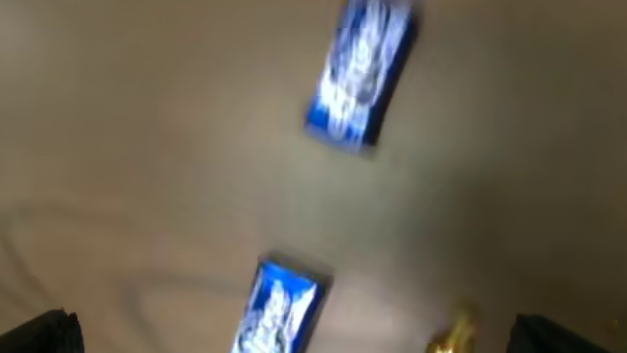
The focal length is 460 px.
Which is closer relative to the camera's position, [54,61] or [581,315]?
[581,315]

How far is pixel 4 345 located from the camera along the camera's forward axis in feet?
0.247

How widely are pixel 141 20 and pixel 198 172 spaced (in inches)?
4.36

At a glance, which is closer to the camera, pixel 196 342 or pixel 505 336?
pixel 505 336

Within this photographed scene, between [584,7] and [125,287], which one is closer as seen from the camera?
[584,7]

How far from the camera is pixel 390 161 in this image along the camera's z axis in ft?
0.834

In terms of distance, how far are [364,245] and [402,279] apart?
0.027 metres

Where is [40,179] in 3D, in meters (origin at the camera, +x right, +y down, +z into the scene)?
(-0.189, 0.002, 0.312)

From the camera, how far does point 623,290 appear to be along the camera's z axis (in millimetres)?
224

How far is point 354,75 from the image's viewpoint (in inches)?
9.24

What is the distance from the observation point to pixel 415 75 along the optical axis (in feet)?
0.831

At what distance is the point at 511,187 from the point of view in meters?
0.239

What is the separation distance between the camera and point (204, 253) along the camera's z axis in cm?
27.8

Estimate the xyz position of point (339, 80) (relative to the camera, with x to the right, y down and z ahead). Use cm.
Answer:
(1.3, -4.9, 23.6)

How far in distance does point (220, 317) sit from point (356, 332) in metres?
0.082

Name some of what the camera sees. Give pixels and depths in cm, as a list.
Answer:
- blue candy (270, 336): 24.4 cm

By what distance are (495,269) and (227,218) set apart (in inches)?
5.97

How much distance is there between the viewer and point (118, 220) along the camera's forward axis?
0.966ft
